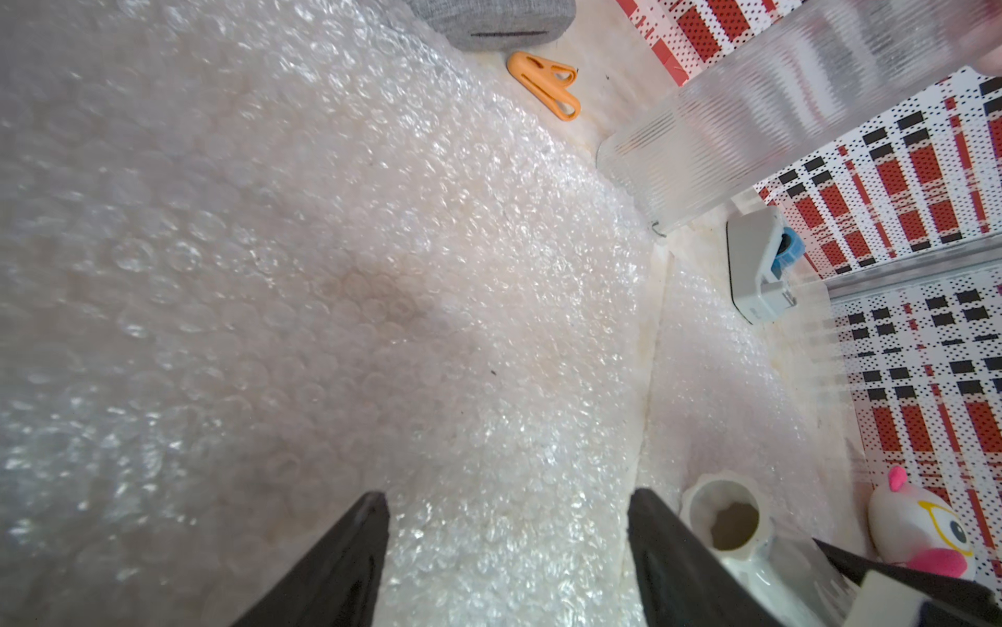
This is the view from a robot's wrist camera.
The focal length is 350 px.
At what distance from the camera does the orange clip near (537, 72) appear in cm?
23.6 centimetres
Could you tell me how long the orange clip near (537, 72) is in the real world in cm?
5.2 centimetres
